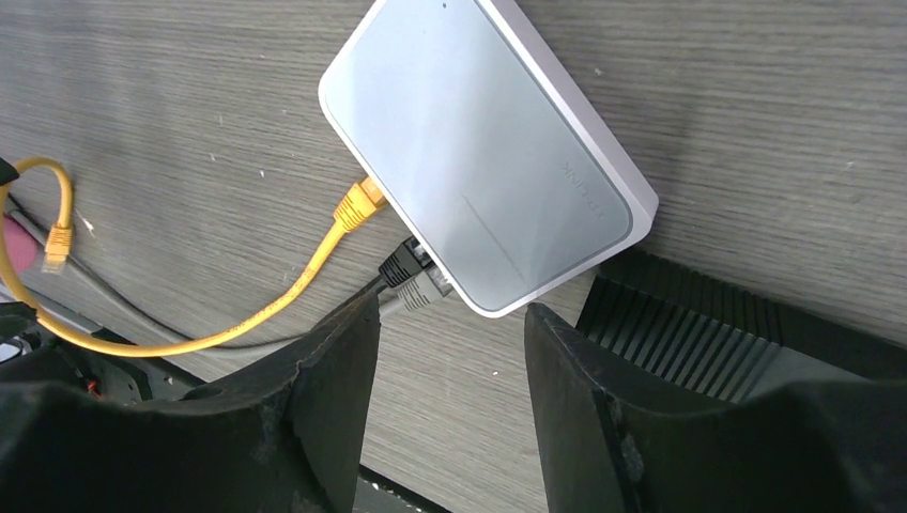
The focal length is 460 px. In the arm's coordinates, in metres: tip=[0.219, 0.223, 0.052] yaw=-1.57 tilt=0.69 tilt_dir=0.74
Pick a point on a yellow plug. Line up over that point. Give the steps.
Yellow plug: at (58, 246)
Going straight down, the gripper lands at: (471, 289)
Error right in the picture ≈ -0.339 m
Error up in the picture ≈ -0.049 m, after correcting for the viewing angle (in raw pixels, the point is above the landing spot)
Picture right, in the arm's axes = (cos(yaw), sin(yaw)) = (cos(-1.57), sin(-1.57)) = (0.001, -1.000)
Picture up, in the arm's axes = (-sin(yaw), cos(yaw)) = (1.000, 0.001)
Move = error right · picture right + error up · picture up = -0.339 · (0.001, -1.000) + (-0.049) · (1.000, 0.001) = (-0.049, 0.339) m
New position = tip + move = (0.219, 0.223) + (-0.049, 0.339) = (0.170, 0.562) m
Length of the move = √((-0.049)² + 0.339²) = 0.343 m
Lined up already (within 0.02 m)? 0.343 ≥ 0.02, so no
